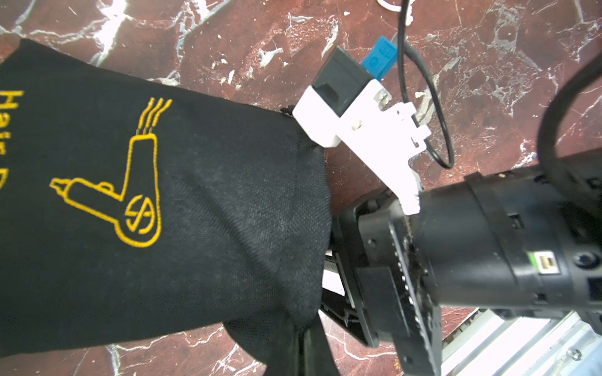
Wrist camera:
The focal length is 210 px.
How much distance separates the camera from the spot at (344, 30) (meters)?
Around 0.202 meters.
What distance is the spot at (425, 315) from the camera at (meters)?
Around 0.088 meters.
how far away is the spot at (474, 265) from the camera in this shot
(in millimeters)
Around 87 millimeters.
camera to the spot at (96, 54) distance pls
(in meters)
Around 0.186 meters.
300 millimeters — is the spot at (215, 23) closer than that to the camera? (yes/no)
Yes.
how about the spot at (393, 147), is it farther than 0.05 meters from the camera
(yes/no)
Yes.
